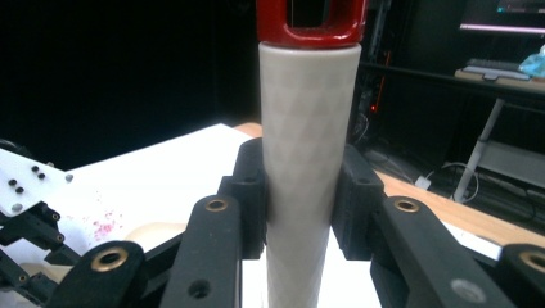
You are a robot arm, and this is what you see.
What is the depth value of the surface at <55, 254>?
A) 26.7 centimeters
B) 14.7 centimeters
A
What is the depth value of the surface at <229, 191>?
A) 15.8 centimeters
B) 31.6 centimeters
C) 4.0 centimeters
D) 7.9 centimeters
D
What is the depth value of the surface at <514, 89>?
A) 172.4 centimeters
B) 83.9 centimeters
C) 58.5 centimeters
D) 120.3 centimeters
B
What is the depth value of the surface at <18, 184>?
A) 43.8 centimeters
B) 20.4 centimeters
B
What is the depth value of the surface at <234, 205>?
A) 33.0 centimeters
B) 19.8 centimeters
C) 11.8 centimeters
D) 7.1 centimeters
D
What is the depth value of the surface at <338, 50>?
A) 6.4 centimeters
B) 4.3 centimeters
A
